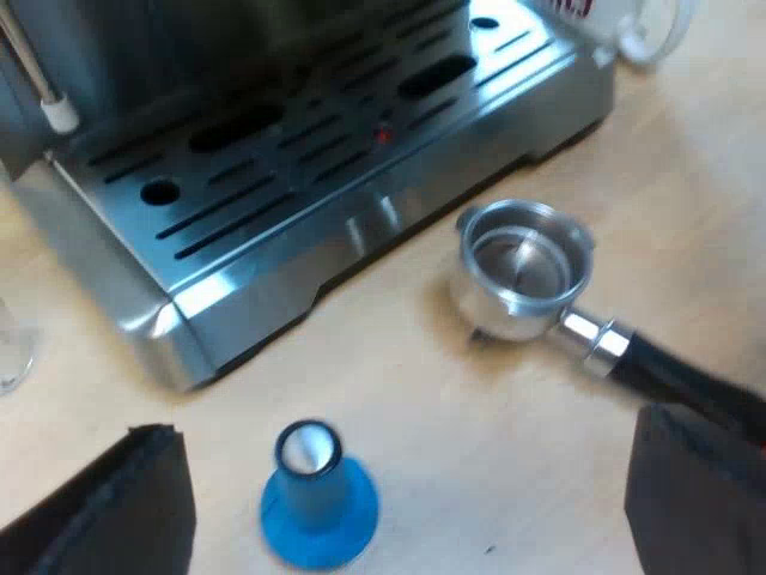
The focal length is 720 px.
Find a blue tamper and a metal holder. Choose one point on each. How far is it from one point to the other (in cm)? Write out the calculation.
Blue tamper: pixel (316, 496), depth ≈ 26.4 cm
Metal holder: pixel (523, 265), depth ≈ 34.3 cm
Offset in the image plane ≈ 12.6 cm
Depth offset = 34.3 - 26.4 = 7.9 cm
Straight-line distance = √(offset in the image plane² + depth offset²) = √(12.6² + 7.9²) = 14.9 cm
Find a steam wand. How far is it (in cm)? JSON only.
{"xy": [36, 84], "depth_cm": 32.3}
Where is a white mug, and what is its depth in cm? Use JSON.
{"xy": [634, 30], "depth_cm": 49.8}
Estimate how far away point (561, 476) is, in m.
0.328
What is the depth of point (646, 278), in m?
0.398
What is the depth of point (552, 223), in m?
0.339
